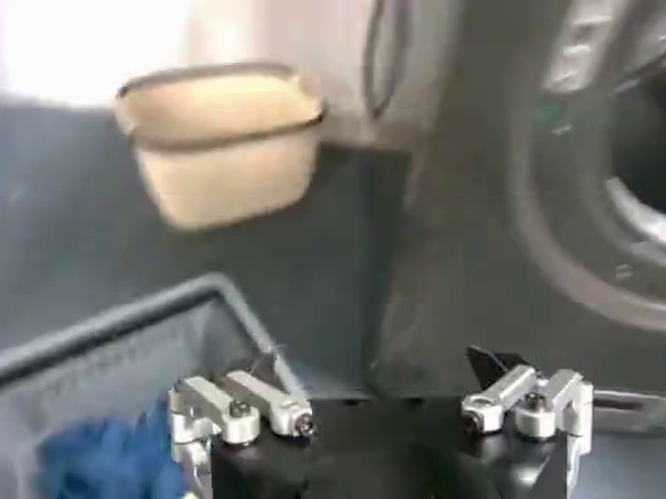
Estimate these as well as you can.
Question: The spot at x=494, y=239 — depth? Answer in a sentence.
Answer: It's 43.5 cm away.

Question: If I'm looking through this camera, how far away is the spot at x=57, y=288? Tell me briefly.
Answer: Maybe 81.8 cm.

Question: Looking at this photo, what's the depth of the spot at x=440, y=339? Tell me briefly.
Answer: Somewhere near 55.8 cm.

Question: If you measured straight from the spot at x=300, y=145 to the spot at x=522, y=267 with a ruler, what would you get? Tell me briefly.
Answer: roughly 56.1 cm

